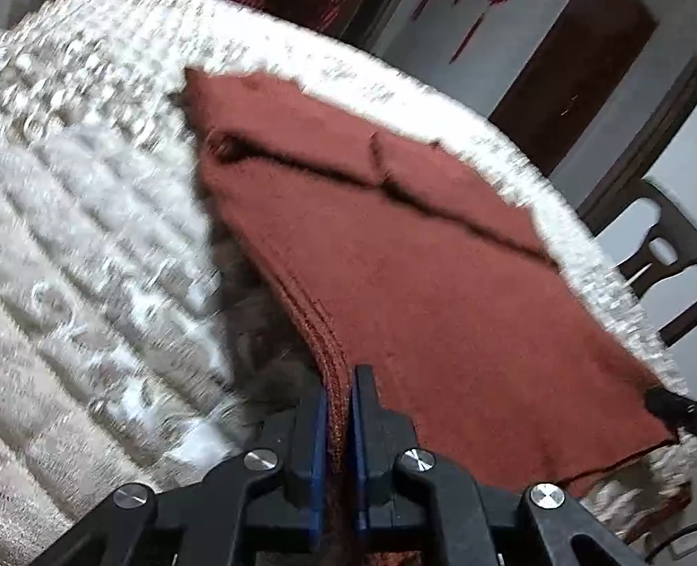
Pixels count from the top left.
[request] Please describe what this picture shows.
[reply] A black robotic gripper grasps the edge of a folded, rust-red garment lying on a pale, quilted surface, with a dark chair and a dark door visible in the background.
[request] I'd like to know how much farther the spot at (349, 35) is than the rust-red knit sweater @ (431, 288) from where the camera is. (in centimetres) Tell me briefly.
[reply] Around 318.3cm, I think.
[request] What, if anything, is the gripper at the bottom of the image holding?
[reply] The edge of a reddish garment
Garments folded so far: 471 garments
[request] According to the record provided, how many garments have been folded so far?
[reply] 471 garments
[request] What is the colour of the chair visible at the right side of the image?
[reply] The chair is dark brown or black.
[request] Please determine whether the spot at (152, 245) is closer to the camera than the spot at (586, 170). Return a boolean.
[reply] True
